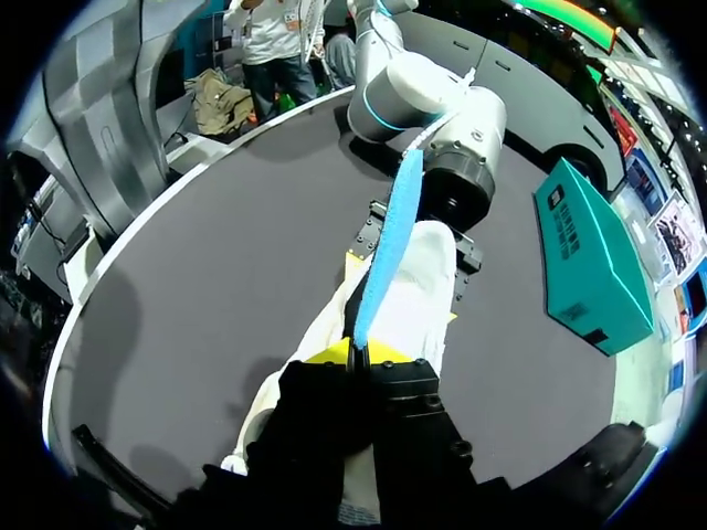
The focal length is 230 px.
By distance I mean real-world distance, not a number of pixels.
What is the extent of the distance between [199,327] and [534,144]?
2.767 meters

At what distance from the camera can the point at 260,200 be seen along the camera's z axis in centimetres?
30.4

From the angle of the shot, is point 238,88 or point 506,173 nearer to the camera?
point 506,173

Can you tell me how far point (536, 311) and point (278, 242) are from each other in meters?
0.386

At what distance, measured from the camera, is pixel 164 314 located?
192 mm

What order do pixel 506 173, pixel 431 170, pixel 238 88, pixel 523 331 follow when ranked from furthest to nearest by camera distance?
pixel 238 88 → pixel 506 173 → pixel 523 331 → pixel 431 170

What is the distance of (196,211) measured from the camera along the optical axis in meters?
0.276

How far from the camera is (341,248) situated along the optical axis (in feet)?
0.924

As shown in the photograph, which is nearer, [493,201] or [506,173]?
[493,201]

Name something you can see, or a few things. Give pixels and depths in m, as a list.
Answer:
- round dark grey table (210, 286): 0.224 m

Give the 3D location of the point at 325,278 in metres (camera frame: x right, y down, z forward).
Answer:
(-0.037, 0.027, 0.256)

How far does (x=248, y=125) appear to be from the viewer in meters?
1.439

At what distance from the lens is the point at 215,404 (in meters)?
0.159

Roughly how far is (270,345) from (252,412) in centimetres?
7.1

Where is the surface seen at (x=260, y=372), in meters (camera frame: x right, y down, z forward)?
(-0.094, 0.112, 0.188)

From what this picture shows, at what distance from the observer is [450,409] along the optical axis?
0.194 meters

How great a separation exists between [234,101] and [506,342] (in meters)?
2.031

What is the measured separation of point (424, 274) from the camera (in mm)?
162
